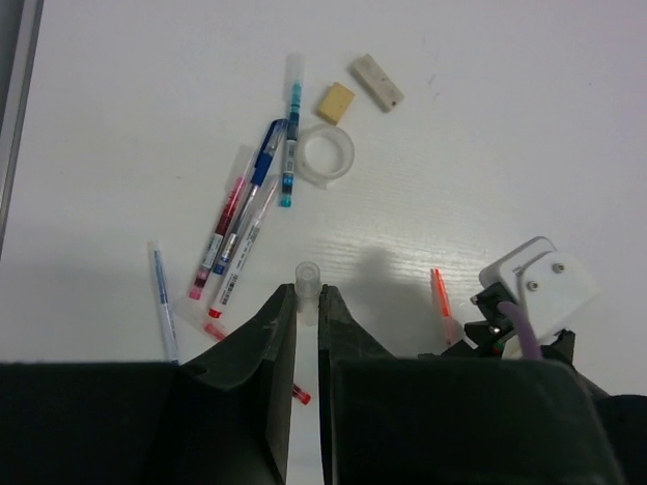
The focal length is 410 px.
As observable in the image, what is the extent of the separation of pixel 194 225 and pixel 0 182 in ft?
0.527

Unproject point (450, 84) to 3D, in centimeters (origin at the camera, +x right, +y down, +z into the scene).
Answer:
(12.5, -15.5, 39.8)

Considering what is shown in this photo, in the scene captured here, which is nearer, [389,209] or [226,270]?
[226,270]

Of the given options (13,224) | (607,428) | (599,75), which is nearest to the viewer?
(607,428)

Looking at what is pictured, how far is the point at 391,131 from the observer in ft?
1.261

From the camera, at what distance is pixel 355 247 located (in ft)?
1.221

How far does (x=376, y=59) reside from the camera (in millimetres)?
386

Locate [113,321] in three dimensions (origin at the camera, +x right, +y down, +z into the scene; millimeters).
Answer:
(-175, 66, 333)

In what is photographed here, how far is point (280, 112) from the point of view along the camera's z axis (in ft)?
1.202

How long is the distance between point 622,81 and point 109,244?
53.8 cm

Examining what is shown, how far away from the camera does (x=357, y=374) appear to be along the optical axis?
3.6cm

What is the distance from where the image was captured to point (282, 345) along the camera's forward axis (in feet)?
0.315

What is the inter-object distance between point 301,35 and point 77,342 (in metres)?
0.331

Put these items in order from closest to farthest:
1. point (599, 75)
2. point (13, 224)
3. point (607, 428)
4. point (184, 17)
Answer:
point (607, 428) → point (13, 224) → point (184, 17) → point (599, 75)

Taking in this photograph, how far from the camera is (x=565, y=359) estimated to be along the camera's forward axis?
0.808 ft

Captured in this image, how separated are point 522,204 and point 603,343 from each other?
16.8 centimetres

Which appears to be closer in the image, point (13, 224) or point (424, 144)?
point (13, 224)

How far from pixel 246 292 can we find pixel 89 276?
12.9cm

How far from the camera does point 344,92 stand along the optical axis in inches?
14.50

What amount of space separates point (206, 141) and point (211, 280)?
121 mm

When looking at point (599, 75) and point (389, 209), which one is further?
point (599, 75)

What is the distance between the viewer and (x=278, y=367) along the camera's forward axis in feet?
0.282

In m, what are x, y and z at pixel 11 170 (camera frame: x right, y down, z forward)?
(-0.257, -0.059, 0.331)
